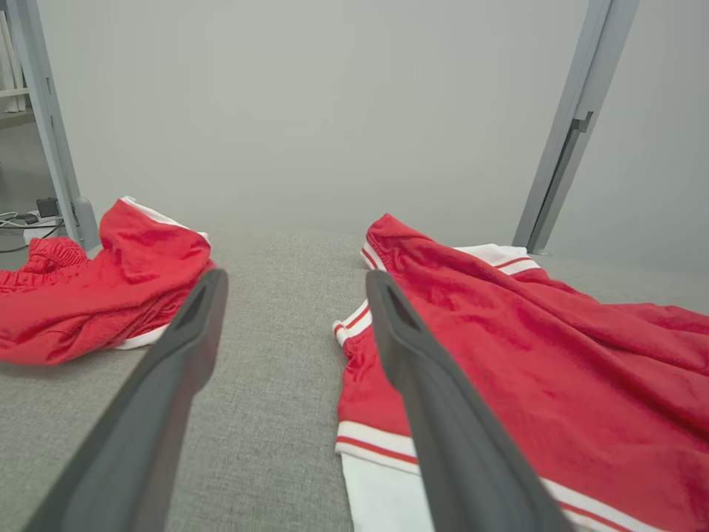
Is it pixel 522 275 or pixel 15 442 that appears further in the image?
pixel 522 275

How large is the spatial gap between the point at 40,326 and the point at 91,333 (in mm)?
33

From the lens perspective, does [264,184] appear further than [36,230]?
No

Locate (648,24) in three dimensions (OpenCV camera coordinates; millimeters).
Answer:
(443, -364, 569)

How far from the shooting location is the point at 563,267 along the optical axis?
0.429 meters

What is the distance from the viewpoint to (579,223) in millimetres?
730

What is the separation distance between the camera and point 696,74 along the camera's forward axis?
0.595m

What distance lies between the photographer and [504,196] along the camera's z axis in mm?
713

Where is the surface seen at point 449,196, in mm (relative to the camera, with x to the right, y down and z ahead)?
(178, -132, 719)

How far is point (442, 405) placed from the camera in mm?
69

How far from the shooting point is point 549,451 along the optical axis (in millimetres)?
206

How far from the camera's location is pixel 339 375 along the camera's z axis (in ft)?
0.810

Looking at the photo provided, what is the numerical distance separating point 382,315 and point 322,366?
0.575 ft

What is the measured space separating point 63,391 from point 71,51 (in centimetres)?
76.0

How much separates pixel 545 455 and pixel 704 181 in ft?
2.383

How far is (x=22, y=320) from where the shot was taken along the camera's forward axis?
0.211 meters

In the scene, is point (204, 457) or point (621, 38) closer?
point (204, 457)
